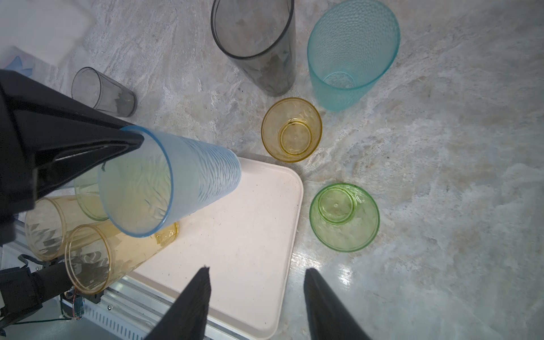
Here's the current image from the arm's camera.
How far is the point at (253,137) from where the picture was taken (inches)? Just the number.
13.1
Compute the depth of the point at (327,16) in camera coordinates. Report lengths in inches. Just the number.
7.5
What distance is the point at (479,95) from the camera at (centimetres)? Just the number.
24.7
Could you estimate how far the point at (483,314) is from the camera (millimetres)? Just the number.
246
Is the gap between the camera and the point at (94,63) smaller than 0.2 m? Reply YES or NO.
NO
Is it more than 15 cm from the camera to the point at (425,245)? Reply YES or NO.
YES
